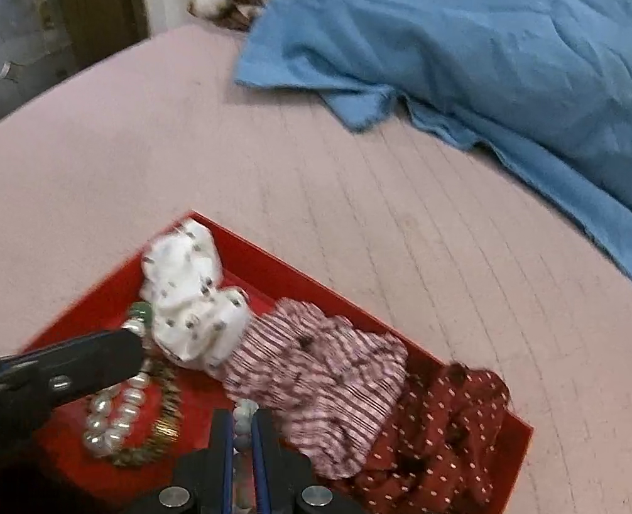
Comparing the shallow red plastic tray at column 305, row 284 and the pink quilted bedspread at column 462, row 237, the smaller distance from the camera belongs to the shallow red plastic tray.
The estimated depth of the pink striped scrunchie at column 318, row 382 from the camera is 15.1 cm.
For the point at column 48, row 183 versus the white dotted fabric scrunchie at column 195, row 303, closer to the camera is the white dotted fabric scrunchie at column 195, row 303.
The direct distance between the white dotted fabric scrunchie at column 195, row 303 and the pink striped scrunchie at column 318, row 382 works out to 6.3 cm.
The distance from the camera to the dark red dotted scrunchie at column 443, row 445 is 14.9 cm.
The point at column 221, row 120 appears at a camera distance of 37.7 cm.
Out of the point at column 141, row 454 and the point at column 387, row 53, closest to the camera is the point at column 141, row 454.
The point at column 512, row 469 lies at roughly 15.0 cm from the camera.
